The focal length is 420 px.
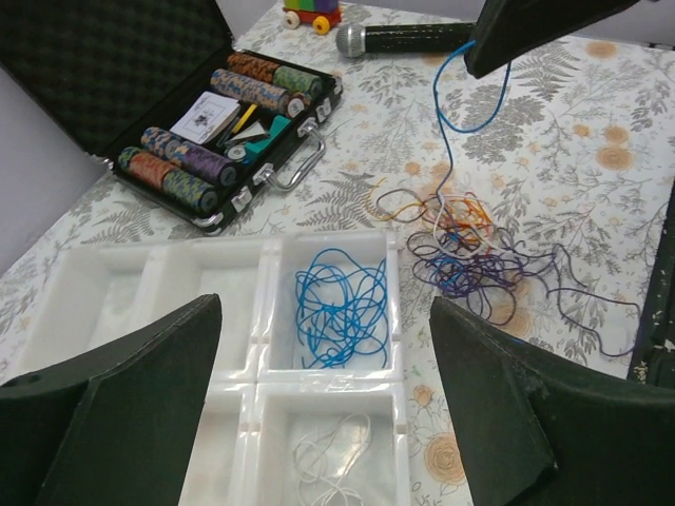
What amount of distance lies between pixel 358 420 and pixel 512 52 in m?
0.317

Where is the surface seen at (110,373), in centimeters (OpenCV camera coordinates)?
(-4.2, 2.2, 7.8)

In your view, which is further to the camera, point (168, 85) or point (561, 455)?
point (168, 85)

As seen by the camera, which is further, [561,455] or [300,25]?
[300,25]

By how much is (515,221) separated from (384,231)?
0.522 feet

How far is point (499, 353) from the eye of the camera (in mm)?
93

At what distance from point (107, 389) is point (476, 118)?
0.586m

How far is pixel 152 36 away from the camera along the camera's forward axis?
0.582 m

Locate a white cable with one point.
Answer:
(329, 456)

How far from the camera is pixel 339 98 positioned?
1.986 ft

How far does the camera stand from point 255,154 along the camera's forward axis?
541 millimetres

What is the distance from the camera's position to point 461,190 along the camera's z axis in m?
0.504

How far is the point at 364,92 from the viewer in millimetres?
627

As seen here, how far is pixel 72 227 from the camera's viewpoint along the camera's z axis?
572 mm

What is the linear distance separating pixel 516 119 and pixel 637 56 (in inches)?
8.41

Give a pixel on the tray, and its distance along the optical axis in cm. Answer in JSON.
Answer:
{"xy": [325, 306], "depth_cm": 44.8}

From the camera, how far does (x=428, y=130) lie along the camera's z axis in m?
0.565

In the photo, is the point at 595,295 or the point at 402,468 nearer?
the point at 402,468

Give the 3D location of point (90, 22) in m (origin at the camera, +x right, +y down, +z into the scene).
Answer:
(-0.304, -0.298, 0.519)
